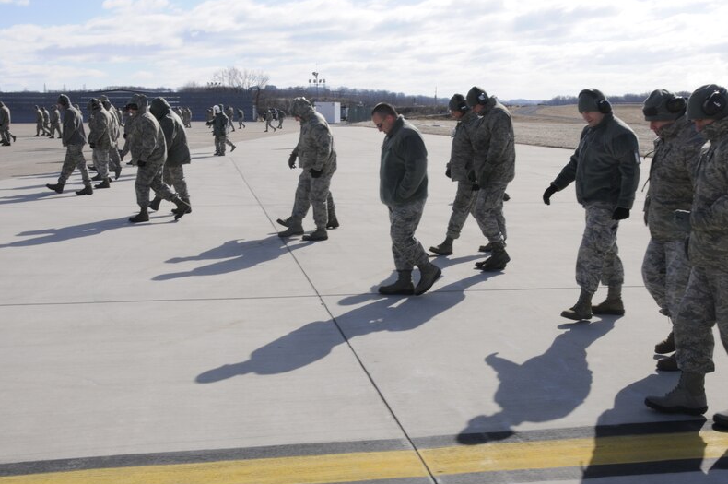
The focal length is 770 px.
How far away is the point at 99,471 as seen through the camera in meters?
3.65

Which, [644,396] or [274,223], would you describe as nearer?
[644,396]

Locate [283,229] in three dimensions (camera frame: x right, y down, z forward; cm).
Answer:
(-113, -18, 1076)

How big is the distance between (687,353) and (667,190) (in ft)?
4.36

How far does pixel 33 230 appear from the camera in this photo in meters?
10.3

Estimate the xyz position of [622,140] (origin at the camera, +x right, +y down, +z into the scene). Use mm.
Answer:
(1999, -784, 5878)

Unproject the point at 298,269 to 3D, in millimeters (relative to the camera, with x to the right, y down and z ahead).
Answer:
(-696, 292, 8102)

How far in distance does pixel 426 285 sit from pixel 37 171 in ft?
49.0

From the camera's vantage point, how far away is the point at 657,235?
5.23 metres

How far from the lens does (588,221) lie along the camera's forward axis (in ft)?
19.8

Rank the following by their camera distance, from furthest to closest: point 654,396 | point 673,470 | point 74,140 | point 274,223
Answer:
point 74,140, point 274,223, point 654,396, point 673,470

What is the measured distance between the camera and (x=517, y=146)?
103 ft

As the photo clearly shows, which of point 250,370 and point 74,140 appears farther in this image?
point 74,140

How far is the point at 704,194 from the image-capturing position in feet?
13.8

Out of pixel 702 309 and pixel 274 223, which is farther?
pixel 274 223

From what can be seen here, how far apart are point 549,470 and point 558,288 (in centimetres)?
379

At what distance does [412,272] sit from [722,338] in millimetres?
3718

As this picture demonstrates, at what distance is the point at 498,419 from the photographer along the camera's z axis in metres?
4.29

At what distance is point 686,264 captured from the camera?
16.4 ft

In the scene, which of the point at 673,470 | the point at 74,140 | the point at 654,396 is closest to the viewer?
the point at 673,470

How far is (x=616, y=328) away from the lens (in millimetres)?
6024

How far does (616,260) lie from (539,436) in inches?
105

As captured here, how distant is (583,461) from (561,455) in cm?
11
